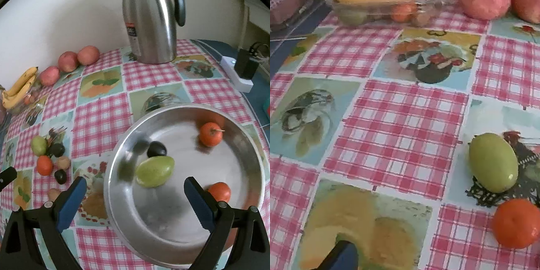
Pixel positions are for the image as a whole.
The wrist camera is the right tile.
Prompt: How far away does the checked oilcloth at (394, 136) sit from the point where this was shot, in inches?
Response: 9.6 inches

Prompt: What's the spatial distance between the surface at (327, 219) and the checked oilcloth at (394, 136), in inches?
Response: 4.0 inches

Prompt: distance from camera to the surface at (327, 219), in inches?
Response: 8.2 inches

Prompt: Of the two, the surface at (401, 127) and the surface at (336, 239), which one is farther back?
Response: The surface at (401, 127)

